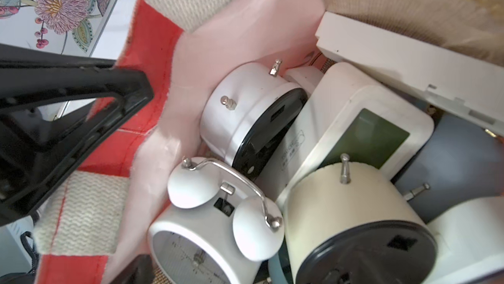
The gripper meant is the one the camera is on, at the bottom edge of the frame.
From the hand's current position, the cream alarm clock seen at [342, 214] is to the right.
